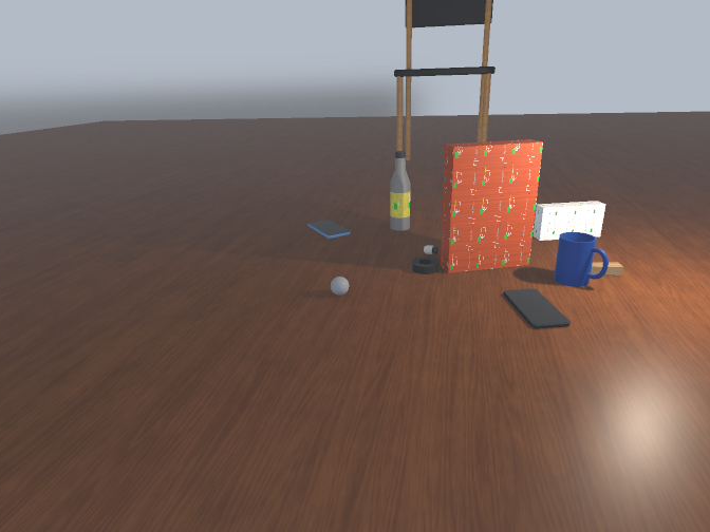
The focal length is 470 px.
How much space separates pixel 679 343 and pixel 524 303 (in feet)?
0.854

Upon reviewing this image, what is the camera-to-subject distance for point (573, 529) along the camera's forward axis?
0.480 m

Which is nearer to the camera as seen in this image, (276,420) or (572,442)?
(572,442)

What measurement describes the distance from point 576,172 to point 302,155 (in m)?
1.535

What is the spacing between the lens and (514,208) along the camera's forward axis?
1.072 metres

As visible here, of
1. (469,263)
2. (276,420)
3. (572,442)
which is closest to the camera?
(572,442)

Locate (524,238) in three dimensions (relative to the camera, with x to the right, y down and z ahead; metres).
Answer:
(0.398, -0.066, 1.105)

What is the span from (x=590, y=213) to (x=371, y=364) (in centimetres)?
85.8

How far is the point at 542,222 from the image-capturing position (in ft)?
4.188

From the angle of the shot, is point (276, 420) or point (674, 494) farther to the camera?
point (276, 420)

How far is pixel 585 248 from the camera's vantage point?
0.982 metres

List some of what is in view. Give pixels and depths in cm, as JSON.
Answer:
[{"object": "box", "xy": [568, 219], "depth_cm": 128.1}, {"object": "bottle", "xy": [399, 194], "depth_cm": 138.0}, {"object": "mug", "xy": [577, 260], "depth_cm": 99.3}]

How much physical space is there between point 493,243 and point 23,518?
37.70 inches

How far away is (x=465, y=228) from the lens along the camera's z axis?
1.069m

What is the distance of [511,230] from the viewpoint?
1.092m

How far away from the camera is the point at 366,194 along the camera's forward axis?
1.868 metres

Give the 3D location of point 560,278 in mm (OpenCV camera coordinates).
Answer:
(449, 27, 1028)

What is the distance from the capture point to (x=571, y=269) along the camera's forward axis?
3.298 ft
